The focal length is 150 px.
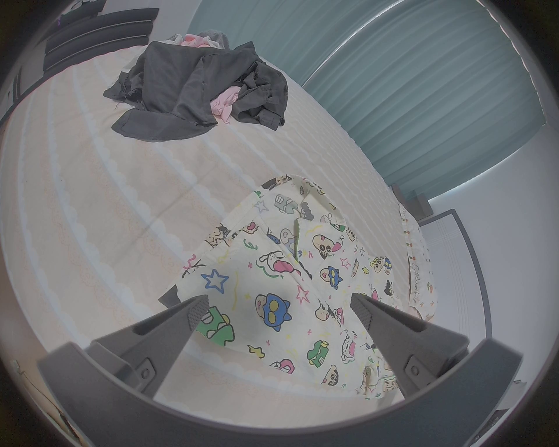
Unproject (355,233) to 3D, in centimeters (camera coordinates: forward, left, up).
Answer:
(39.0, -21.4, -2.8)

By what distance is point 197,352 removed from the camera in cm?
11.5

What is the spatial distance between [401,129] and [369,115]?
0.305m

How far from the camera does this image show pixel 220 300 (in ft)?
0.442

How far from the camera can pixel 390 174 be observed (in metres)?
1.264

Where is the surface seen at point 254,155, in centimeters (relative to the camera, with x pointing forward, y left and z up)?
(28.2, 4.7, 13.5)

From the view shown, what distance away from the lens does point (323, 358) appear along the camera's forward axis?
0.606 feet

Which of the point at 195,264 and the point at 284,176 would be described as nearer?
the point at 195,264

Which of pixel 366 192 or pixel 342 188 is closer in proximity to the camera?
pixel 342 188

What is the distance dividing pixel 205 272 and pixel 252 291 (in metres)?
0.058

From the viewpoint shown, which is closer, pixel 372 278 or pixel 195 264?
pixel 195 264

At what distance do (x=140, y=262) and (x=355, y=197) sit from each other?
57.1 centimetres

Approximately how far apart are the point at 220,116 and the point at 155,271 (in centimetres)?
31.3

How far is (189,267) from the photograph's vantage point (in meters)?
0.151

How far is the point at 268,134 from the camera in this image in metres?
0.342

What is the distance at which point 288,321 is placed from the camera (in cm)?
17.2

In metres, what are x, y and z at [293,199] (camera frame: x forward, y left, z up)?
(0.285, -0.030, 0.045)

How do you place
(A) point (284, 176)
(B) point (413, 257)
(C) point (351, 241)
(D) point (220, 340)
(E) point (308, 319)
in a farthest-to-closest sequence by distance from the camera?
1. (B) point (413, 257)
2. (C) point (351, 241)
3. (A) point (284, 176)
4. (E) point (308, 319)
5. (D) point (220, 340)

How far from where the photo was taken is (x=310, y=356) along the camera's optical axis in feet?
0.574

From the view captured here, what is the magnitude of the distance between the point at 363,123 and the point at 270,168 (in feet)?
4.283

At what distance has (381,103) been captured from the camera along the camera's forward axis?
0.864m

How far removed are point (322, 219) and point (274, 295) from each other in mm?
162

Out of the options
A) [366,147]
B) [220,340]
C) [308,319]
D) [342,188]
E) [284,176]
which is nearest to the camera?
[220,340]
